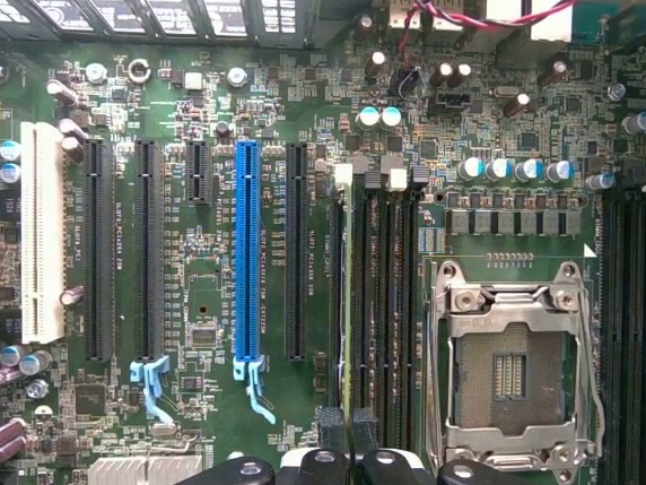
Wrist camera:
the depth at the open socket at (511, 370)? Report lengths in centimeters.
approximately 19.8 centimeters
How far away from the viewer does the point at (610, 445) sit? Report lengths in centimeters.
approximately 20.1 centimeters
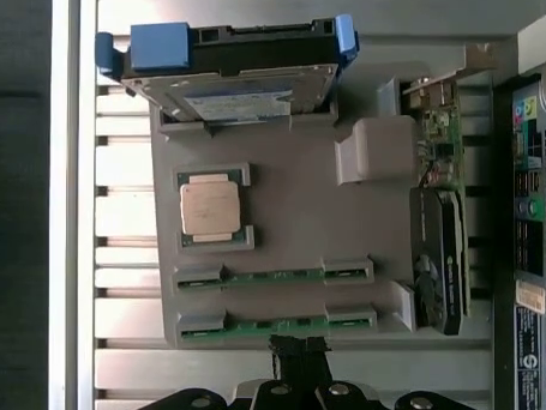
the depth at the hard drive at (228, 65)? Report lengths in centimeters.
approximately 21.4 centimeters
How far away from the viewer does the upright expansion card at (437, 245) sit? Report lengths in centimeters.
approximately 29.6 centimeters
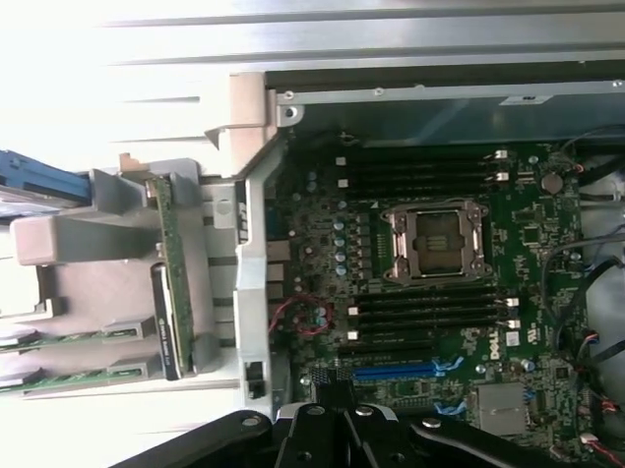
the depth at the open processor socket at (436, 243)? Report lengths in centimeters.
approximately 36.1 centimeters
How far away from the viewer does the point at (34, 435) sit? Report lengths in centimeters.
approximately 36.5 centimeters
